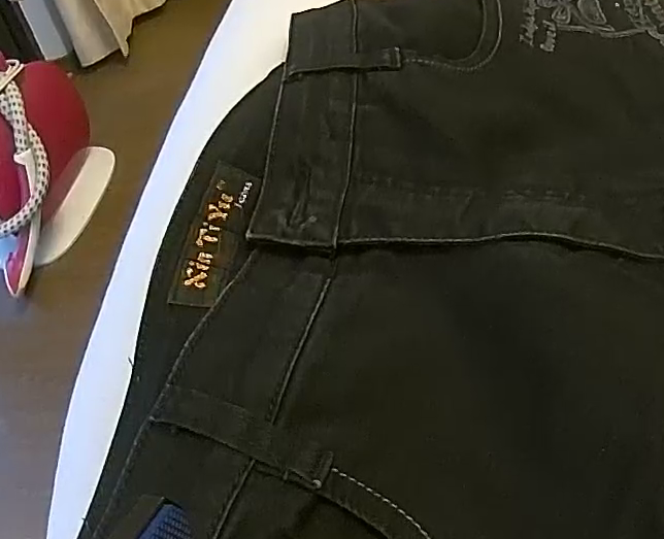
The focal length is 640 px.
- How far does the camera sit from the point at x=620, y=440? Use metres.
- 0.162 metres
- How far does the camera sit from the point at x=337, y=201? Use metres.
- 0.237 metres
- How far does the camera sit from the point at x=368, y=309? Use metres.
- 0.203 metres
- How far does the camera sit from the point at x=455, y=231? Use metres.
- 0.220 metres
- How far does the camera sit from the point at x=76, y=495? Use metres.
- 0.199 metres
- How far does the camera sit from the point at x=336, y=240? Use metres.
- 0.224 metres
